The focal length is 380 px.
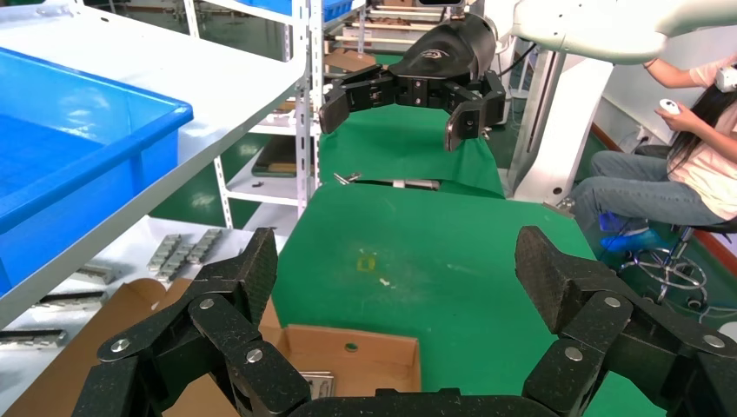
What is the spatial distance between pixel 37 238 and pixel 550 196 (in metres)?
2.023

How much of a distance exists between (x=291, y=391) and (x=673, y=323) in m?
0.098

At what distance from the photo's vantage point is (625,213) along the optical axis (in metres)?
1.552

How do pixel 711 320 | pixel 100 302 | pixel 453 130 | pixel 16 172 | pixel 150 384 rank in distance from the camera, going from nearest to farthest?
pixel 150 384, pixel 453 130, pixel 16 172, pixel 100 302, pixel 711 320

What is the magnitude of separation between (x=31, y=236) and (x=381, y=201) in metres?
0.654

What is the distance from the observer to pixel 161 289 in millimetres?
480

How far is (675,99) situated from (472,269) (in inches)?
104.90

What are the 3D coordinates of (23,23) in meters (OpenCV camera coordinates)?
(-0.501, -0.276, 0.546)

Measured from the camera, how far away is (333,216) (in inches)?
30.97

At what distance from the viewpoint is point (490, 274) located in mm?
661

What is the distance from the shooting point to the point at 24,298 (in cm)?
24.7

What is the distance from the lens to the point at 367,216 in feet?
2.594

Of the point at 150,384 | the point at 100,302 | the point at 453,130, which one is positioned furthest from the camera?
the point at 100,302

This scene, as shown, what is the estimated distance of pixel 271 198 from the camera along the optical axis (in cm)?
162.9

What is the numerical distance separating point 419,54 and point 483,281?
0.426 m

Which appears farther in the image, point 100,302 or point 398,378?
point 100,302

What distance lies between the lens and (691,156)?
57.73 inches

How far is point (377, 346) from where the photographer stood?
0.490 metres

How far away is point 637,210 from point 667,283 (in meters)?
0.482

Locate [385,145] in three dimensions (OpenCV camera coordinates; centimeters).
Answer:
(5.4, -23.2, 129.6)

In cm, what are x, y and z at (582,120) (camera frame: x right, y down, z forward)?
(94.3, -41.2, 166.2)

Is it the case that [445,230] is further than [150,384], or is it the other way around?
[445,230]

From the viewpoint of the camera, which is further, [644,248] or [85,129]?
[644,248]
